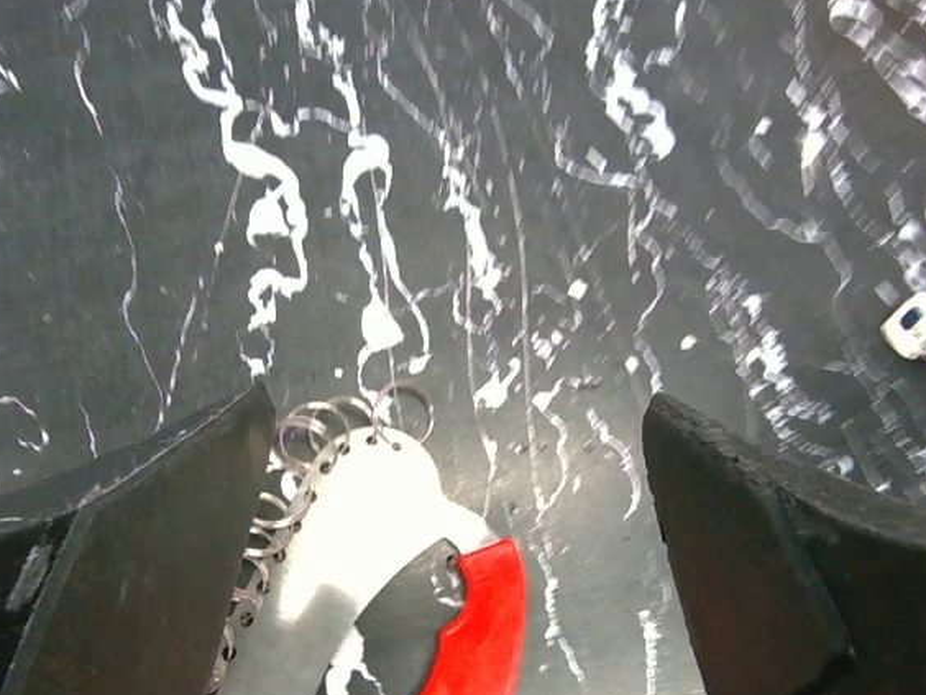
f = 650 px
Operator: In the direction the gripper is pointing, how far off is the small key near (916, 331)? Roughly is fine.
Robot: 9 centimetres.
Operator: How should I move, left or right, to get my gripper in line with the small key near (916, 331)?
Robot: Right.
